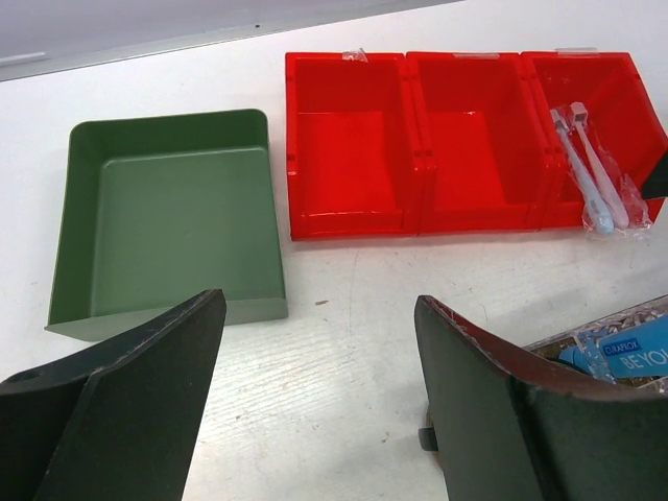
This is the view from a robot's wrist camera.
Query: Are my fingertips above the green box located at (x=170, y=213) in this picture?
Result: No.
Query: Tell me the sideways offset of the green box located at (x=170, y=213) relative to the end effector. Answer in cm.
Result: Left 16.1 cm.
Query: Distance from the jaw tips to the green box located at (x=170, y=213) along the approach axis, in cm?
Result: 21.1 cm.
